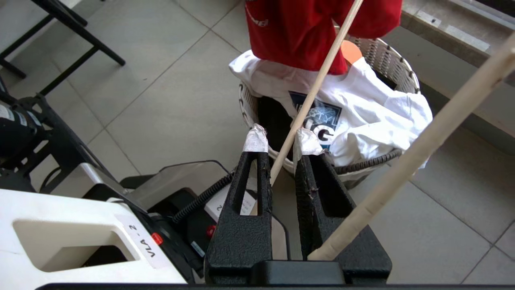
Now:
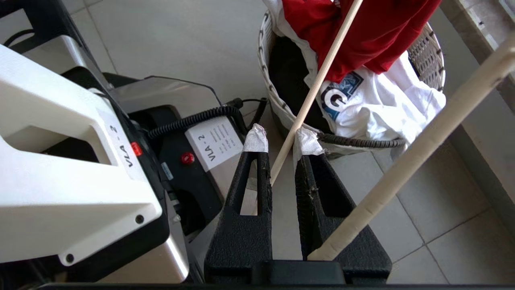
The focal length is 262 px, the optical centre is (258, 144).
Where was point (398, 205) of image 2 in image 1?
[442, 210]
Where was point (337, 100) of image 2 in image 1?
[324, 135]
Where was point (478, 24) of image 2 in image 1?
[431, 22]
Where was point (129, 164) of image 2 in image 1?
[151, 254]
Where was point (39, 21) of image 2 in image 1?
[63, 158]
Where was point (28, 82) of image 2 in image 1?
[53, 214]
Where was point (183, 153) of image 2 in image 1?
[207, 227]
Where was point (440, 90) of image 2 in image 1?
[417, 92]
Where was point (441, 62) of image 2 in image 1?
[407, 67]
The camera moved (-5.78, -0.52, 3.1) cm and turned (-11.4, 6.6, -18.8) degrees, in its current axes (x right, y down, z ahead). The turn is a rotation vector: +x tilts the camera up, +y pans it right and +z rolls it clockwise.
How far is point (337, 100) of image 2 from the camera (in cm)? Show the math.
Match in image 1: (324, 135)
Lens distortion: small
Corrected for the turn = (324, 135) rotated by (11.4, -6.6, 18.8) degrees = (302, 101)
Shift in x = 302 - 337 = -35 px
Pixels from centre = 302 - 258 = 44 px
Depth = (focal length · move right - pixels from centre · move ahead) / shift = (262 · (-5.78) - 44 · 3.1) / (-35) = (-1514.36 - 136.4) / (-35) = -1650.76 / (-35) = 47.2 cm
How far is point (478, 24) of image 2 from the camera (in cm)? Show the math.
Match in image 1: (431, 22)
Lens distortion: small
Corrected for the turn = (431, 22) rotated by (11.4, -6.6, 18.8) degrees = (442, 27)
Shift in x = 442 - 478 = -36 px
Pixels from centre = 442 - 258 = 184 px
Depth = (focal length · move right - pixels from centre · move ahead) / shift = (262 · (-5.78) - 184 · 3.1) / (-36) = (-1514.36 - 570.4) / (-36) = -2084.76 / (-36) = 57.9 cm
